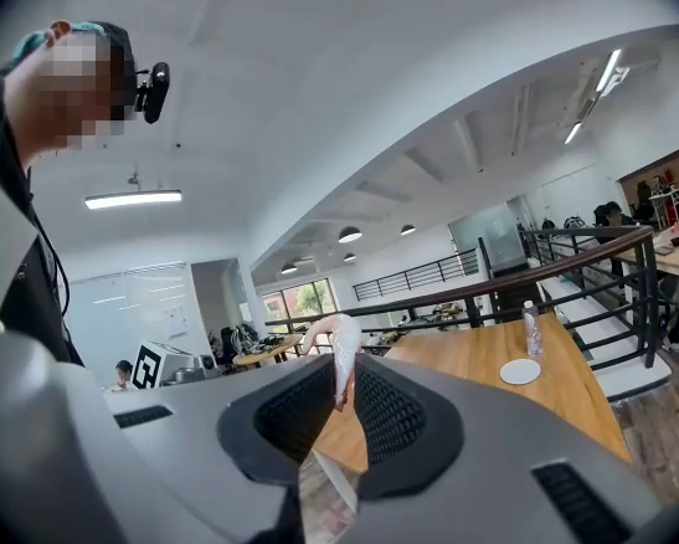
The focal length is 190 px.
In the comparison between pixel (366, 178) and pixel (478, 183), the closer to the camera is pixel (366, 178).
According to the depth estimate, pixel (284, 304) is 22 feet from the camera.
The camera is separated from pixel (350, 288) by 28 feet.
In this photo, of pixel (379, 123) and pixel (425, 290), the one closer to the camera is pixel (379, 123).
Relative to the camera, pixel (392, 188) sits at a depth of 16 feet.
